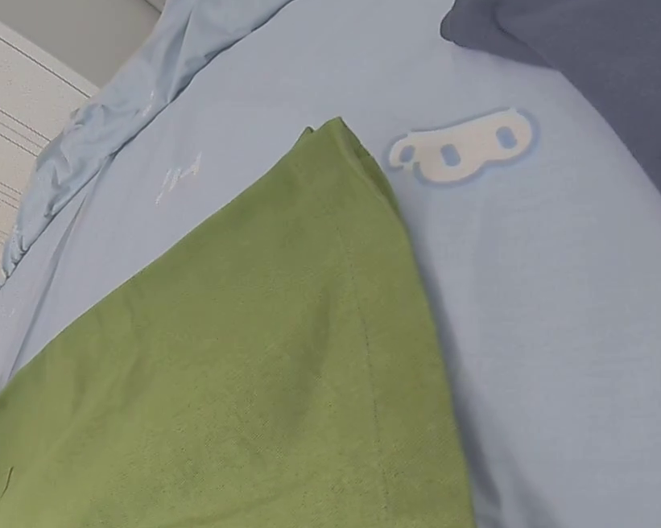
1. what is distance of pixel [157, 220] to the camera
around 298 mm
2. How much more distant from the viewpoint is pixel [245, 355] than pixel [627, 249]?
around 43 mm
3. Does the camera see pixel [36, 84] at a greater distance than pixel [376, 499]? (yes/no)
yes
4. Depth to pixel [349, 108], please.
around 208 mm
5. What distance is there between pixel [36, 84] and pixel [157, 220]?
around 1243 mm
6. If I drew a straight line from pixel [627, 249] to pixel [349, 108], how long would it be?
around 149 mm
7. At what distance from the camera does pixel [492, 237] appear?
around 118 mm
